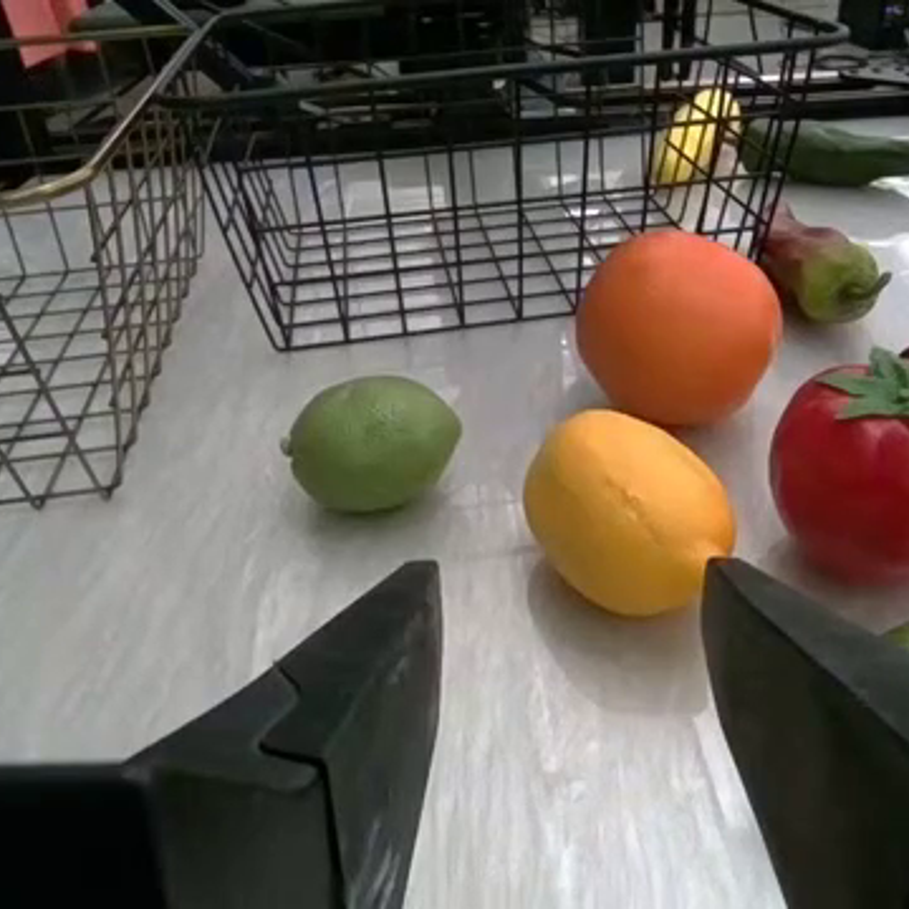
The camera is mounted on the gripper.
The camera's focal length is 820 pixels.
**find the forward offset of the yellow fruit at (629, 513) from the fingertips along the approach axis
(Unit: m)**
The yellow fruit at (629, 513) is 0.110 m ahead.

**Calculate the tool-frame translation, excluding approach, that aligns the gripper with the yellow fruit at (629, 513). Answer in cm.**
Go 2.6 cm right and 3.7 cm down.

